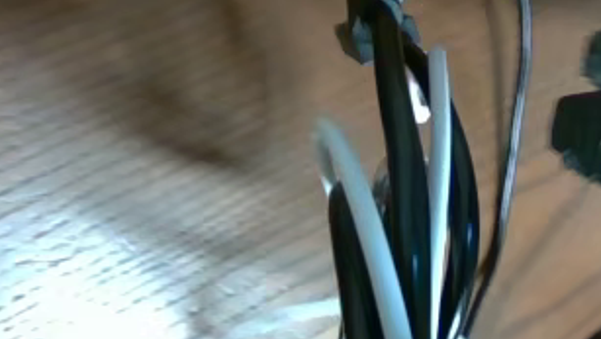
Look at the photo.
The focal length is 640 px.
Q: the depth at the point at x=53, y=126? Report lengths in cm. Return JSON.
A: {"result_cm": 17.4}
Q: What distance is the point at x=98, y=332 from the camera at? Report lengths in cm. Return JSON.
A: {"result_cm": 19.1}
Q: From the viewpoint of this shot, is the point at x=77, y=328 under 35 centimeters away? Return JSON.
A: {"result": true}
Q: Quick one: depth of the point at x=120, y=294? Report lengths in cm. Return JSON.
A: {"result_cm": 19.1}
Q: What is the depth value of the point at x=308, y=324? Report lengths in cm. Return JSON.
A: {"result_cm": 22.2}
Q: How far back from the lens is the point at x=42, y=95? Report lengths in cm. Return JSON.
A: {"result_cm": 17.0}
